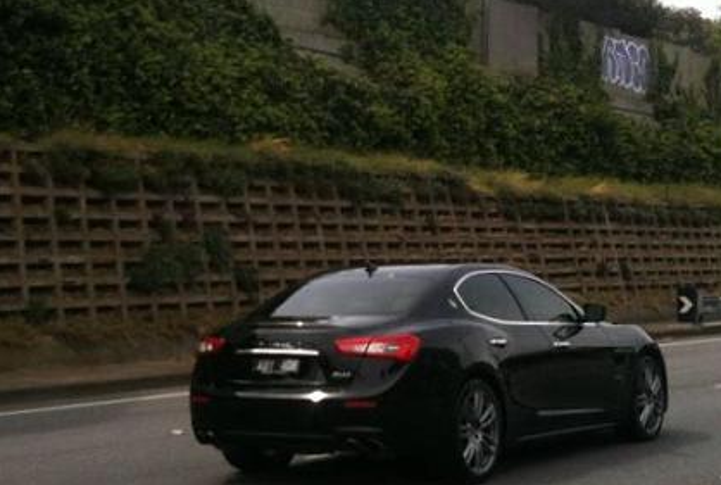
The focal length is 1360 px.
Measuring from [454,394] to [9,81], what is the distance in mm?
14301

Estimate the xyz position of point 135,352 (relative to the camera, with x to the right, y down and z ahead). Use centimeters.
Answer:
(-318, 156, 1936)

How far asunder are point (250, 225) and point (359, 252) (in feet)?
9.63

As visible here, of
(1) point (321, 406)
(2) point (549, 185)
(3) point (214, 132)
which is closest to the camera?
(1) point (321, 406)

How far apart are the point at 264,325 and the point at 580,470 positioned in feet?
8.82

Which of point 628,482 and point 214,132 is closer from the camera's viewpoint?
point 628,482

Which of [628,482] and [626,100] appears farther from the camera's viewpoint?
[626,100]

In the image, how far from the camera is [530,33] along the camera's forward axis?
38408 millimetres

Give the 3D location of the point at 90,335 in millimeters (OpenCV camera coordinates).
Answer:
(-3720, 1286, 18902)

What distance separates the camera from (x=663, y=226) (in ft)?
115

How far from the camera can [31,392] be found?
1597 centimetres

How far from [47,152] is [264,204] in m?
4.45

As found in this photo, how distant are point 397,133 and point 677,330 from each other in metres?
7.57

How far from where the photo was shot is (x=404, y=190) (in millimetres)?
26776

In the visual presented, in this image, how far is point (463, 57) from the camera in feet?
113

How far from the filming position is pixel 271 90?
2767 cm

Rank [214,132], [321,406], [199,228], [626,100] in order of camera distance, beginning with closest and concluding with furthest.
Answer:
[321,406], [199,228], [214,132], [626,100]

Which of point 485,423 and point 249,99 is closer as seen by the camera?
point 485,423

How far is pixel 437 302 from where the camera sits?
9518 mm

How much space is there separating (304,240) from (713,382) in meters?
8.74

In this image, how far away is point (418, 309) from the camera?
30.7ft

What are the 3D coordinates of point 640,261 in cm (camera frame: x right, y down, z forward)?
(698, 47, 3370)

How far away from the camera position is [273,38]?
29.0m
